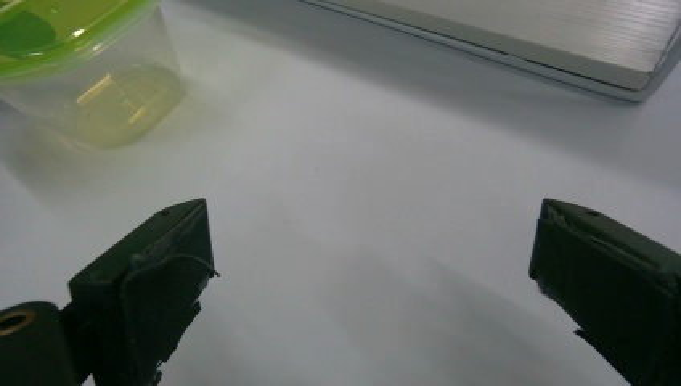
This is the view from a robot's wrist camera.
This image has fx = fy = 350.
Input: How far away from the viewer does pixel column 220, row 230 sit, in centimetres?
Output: 15.4 cm
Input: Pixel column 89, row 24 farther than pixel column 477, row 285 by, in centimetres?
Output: 3.0 cm
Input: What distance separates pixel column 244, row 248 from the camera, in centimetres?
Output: 14.7 cm
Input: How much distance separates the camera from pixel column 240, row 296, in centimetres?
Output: 13.6 cm
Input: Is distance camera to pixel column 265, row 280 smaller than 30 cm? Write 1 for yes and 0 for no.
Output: 1
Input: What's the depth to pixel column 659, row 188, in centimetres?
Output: 13.4 cm
